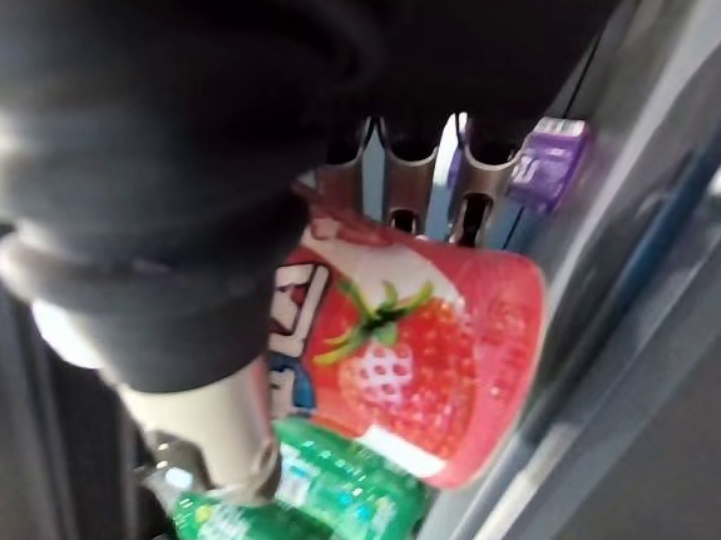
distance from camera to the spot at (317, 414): 10.0 centimeters
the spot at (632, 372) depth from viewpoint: 9.0 centimeters
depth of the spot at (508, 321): 10.0 centimeters
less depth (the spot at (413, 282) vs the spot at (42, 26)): the spot at (42, 26)
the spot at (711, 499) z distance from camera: 8.8 centimeters
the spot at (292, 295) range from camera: 9.7 centimeters
